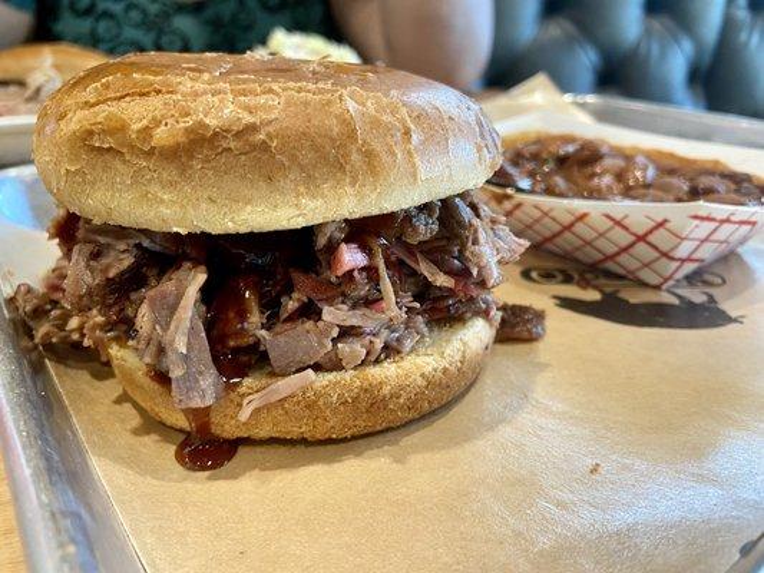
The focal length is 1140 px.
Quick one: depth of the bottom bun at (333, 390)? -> Approx. 29.9 cm.
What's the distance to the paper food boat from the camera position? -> Approx. 38.7 cm.
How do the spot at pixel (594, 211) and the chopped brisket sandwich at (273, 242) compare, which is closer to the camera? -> The chopped brisket sandwich at (273, 242).
